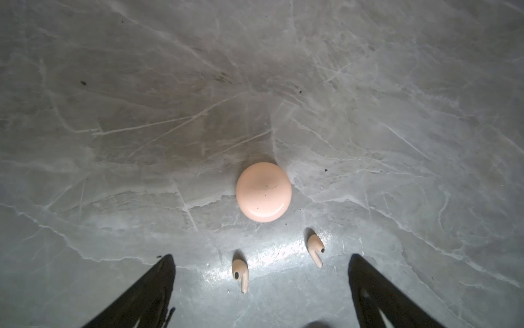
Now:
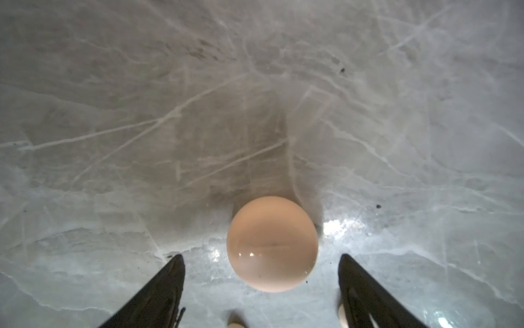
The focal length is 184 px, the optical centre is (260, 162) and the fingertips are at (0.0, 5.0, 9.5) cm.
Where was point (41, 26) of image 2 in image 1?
[123, 59]
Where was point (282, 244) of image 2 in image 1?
[271, 187]
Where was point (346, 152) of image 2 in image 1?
[305, 137]
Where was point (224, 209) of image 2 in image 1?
[232, 174]
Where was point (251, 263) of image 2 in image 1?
[252, 201]
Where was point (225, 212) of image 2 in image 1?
[233, 176]
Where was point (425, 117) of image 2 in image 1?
[345, 118]
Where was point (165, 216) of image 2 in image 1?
[192, 180]
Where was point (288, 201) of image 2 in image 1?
[273, 165]
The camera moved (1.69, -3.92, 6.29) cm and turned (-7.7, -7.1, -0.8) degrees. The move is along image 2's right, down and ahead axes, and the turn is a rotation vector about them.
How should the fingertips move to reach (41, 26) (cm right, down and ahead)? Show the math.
Match in image 1: (123, 59)
Lens distortion: small
With the camera's turn undone = (123, 59) rotated by (7.7, 7.1, 0.8) degrees = (147, 32)
Disparity in x = 147 − 41 = 106 px
Pixels from centre = 147 − 260 = -113 px
Depth = (focal length × move right − pixels from centre × move ahead) / disparity = (184 × 1.69 − (-113) × 6.29) / 106 = (310.96 − (-710.77)) / 106 = 1021.73 / 106 = 9.6 cm
Right of the camera ≈ -11.5 cm
Down from the camera ≈ -6.7 cm
Offset = (right, down, depth) − fingertips = (-11.5, -6.7, 9.6) − (0.0, 5.0, 9.5) = (-11.5, -11.7, 0.1) cm
Would the fingertips close on that exact spot? no
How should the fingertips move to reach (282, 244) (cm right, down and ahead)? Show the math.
Match in image 1: (271, 187)
Lens distortion: small
With the camera's turn undone = (271, 187) rotated by (7.7, 7.1, 0.8) degrees = (294, 163)
Disparity in y = 163 − 244 = -81 px
Pixels from centre = 163 − 162 = 1 px
Depth = (focal length × move down − pixels from centre × move ahead) / disparity = (184 × (-3.92) − 1 × 6.29) / (-81) = (-721.28 − 6.29) / (-81) = -727.57 / (-81) = 9.0 cm
Right of the camera ≈ 1.1 cm
Down from the camera ≈ 3.8 cm
Offset = (right, down, depth) − fingertips = (1.1, 3.8, 9.0) − (0.0, 5.0, 9.5) = (1.1, -1.2, -0.5) cm
Would the fingertips close on that exact spot? maybe
